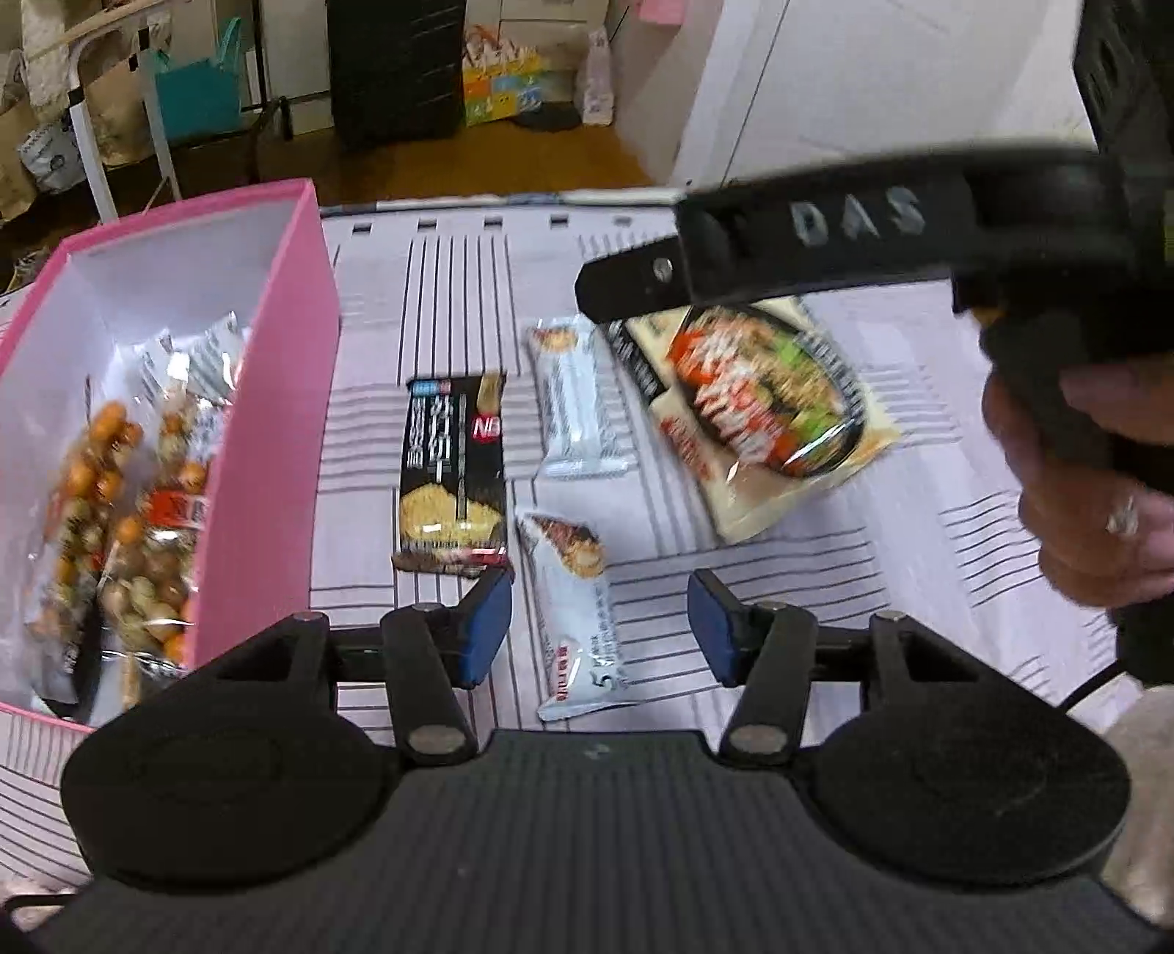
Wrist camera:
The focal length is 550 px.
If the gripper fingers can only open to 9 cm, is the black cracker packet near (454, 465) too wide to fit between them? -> Nope.
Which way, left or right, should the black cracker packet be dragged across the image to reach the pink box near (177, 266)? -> Left.
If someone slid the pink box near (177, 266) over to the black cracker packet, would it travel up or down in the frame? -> Down.
